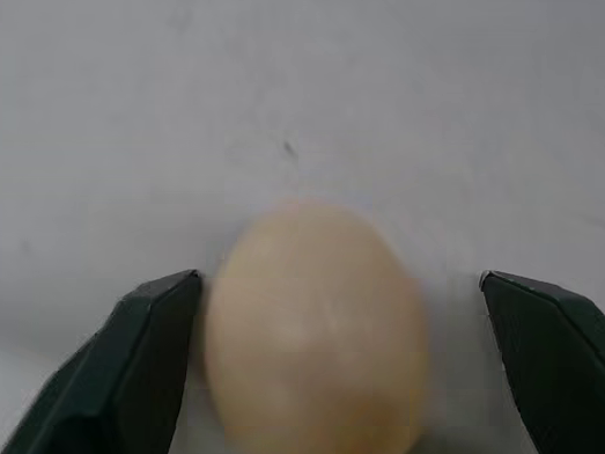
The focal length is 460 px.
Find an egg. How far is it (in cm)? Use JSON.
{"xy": [315, 334], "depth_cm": 7.5}
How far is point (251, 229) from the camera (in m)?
0.11
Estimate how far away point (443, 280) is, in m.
0.10
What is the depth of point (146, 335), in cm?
6.8
